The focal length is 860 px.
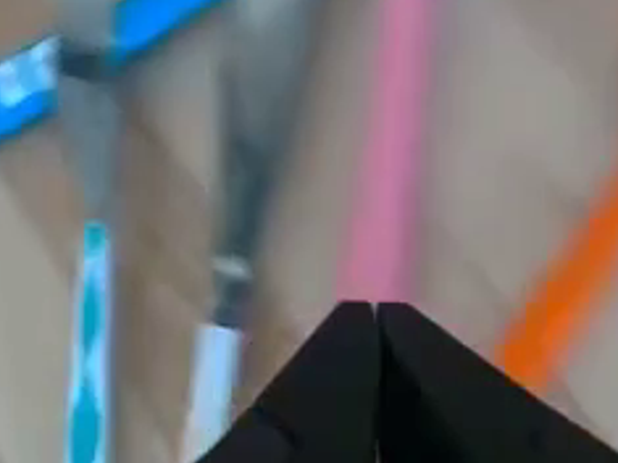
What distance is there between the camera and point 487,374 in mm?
84

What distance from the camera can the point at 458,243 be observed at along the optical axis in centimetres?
20.3

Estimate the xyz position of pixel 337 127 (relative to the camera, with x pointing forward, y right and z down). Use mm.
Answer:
(211, 7, -26)

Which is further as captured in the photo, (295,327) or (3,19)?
(3,19)

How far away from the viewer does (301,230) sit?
0.213 metres

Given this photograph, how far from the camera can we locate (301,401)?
0.077 m

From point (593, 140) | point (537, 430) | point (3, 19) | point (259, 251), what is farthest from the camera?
point (3, 19)

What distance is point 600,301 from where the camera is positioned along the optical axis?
0.194 metres

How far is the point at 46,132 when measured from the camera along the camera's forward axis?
0.233 metres

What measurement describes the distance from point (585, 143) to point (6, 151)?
0.153 metres

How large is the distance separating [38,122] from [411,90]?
0.344ft

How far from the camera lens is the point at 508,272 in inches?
7.86

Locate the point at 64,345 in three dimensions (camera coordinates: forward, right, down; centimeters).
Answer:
(22.9, -6.5, 3.0)

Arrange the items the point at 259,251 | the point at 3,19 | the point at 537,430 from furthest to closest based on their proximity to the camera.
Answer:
1. the point at 3,19
2. the point at 259,251
3. the point at 537,430

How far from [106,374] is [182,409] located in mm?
21

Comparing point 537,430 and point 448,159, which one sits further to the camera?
point 448,159

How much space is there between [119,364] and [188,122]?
0.065m

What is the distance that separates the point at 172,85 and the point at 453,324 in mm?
94

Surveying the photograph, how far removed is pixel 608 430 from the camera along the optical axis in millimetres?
193

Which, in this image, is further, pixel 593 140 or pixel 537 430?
pixel 593 140

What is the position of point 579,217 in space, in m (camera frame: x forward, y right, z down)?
(0.196, 0.061, -0.003)

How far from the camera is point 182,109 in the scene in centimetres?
22.1

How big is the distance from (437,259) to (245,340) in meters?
0.051
